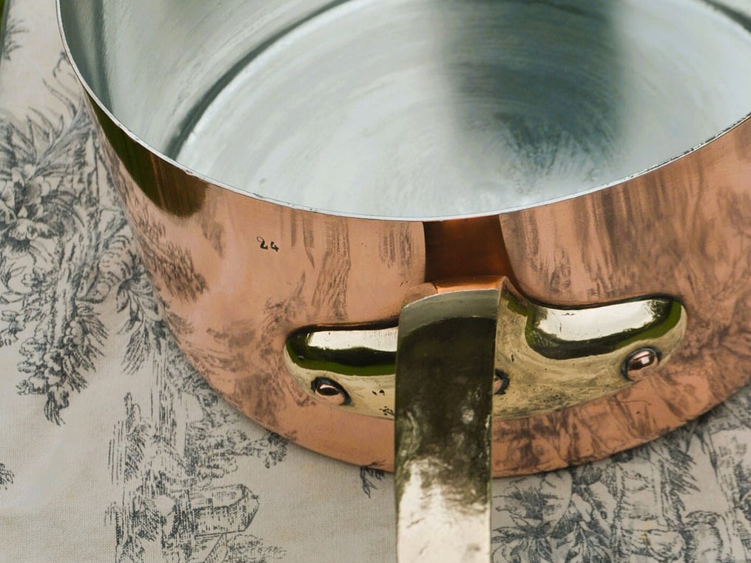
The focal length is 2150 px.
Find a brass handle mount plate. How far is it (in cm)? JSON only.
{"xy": [524, 356], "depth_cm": 58.3}
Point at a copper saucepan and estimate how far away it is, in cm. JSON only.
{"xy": [473, 119], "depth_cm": 74.0}
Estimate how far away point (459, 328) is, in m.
0.55
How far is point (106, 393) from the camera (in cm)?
69.8
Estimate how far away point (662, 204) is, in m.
0.55
